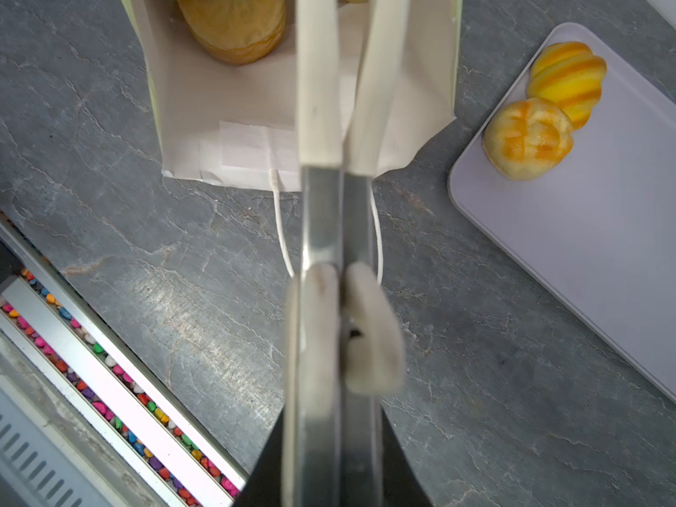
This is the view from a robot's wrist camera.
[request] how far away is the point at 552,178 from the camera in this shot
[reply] It's roughly 13.1 in from the lens.
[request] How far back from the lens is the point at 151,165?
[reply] It's 11.2 in away.
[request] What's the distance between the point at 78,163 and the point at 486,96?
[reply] It comes to 17.4 in.
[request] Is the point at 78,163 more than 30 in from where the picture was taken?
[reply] no
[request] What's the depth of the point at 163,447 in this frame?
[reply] About 10.5 in.
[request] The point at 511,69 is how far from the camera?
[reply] Roughly 13.5 in.
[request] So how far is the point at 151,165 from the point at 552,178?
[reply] It's about 17.1 in.
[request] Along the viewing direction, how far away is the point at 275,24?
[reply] 7.6 in.
